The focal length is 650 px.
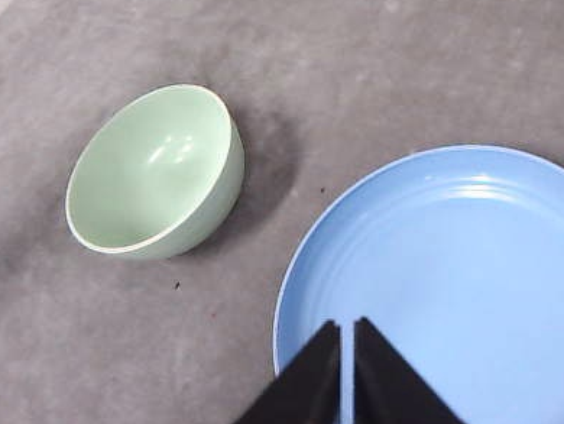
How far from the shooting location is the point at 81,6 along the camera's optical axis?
719 mm

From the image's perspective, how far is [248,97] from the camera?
525 mm

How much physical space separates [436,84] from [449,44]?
3.6cm

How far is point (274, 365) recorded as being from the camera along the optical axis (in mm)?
396

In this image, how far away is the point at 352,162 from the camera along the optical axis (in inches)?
17.41

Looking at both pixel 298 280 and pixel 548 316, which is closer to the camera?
pixel 548 316

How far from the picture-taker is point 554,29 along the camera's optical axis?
16.28 inches

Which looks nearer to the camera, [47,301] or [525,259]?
[525,259]

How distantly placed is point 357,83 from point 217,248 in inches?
6.18

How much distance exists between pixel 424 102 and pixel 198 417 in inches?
9.78

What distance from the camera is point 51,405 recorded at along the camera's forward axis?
463mm

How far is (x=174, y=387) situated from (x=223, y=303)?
0.193 ft

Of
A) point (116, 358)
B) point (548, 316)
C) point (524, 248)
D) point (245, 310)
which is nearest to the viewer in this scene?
point (548, 316)

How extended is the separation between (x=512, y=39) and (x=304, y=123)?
0.16 metres

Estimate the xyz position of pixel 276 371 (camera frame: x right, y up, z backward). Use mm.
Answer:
(-2, -88, -366)

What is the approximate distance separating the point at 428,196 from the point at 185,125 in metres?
0.20

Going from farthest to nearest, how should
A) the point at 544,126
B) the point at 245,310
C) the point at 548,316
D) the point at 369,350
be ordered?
1. the point at 245,310
2. the point at 544,126
3. the point at 548,316
4. the point at 369,350

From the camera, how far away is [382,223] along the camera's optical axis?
15.52 inches

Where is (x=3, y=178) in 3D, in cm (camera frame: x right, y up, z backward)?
(-25.2, 3.1, -62.5)

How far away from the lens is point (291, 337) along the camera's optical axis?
377 millimetres

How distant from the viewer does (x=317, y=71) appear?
0.50 meters

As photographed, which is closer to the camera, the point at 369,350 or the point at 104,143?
the point at 369,350

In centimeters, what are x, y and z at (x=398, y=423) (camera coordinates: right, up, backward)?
(1.5, -2.7, -8.4)
